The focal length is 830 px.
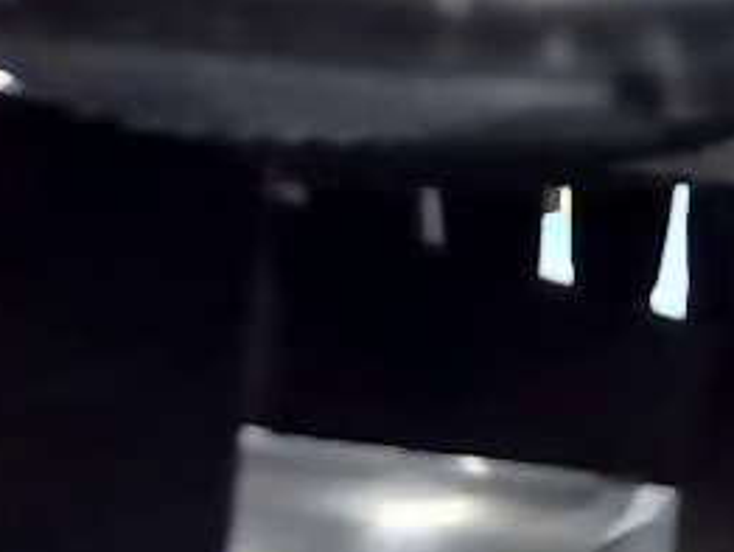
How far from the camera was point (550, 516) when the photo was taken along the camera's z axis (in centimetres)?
10.6

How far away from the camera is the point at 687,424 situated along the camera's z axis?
0.089 meters

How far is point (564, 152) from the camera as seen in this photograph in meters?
0.059

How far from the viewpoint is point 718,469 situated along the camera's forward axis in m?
0.061

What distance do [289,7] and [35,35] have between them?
0.017 m

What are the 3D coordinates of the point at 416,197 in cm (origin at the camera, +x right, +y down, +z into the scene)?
(0.6, -0.9, 9.8)

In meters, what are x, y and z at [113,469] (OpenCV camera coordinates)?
(-0.023, 0.018, 0.085)

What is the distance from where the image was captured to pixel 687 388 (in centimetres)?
9.2

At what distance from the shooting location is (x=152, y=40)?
58 millimetres

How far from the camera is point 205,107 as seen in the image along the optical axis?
6.3 centimetres

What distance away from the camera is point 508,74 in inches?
2.10

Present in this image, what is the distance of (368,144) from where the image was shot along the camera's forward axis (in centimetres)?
6.3

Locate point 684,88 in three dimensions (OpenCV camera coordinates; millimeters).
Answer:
(20, -12, 52)
